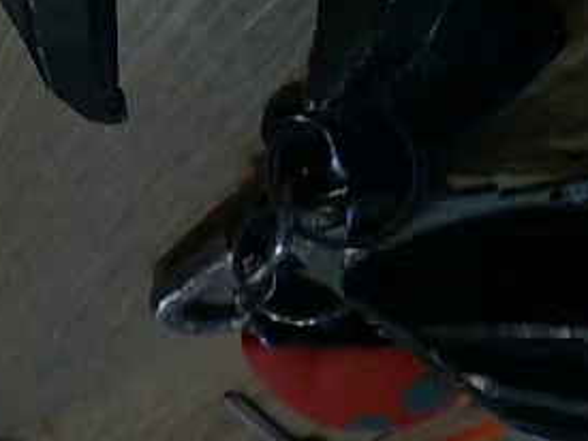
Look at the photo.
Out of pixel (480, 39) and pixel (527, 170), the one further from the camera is pixel (527, 170).
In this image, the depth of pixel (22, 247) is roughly one hundred sixty-seven millimetres.
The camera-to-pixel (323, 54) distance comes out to one hundred twelve millimetres.
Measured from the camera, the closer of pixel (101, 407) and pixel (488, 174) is pixel (488, 174).
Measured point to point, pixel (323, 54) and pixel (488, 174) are fifty-seven millimetres apart.
